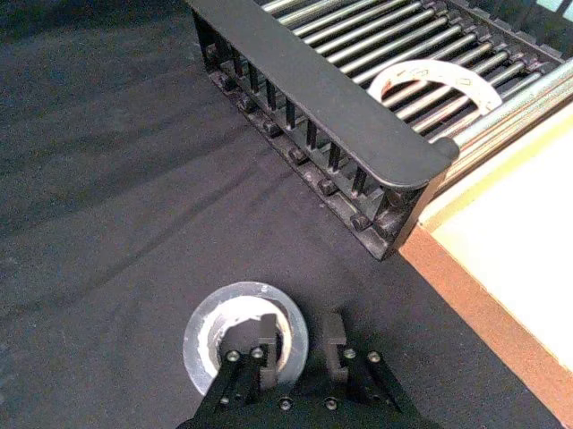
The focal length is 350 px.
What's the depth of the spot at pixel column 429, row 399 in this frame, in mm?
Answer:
172 millimetres
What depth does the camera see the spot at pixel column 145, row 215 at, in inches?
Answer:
9.1 inches
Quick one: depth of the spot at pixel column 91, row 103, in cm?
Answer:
29.1 centimetres
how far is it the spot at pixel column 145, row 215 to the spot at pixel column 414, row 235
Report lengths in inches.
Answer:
6.6 inches
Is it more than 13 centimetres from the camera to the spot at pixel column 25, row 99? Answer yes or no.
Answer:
yes
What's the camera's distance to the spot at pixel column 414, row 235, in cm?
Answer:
19.0 centimetres
